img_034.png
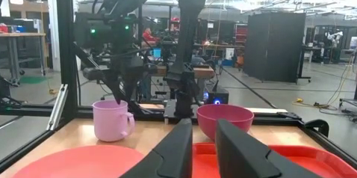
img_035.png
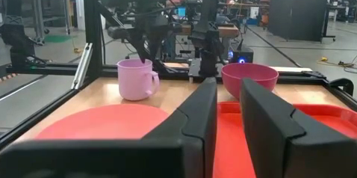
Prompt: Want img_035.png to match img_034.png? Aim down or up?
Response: Up.

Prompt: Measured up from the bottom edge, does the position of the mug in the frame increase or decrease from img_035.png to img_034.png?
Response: Decrease.

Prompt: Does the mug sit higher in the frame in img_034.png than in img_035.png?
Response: No.

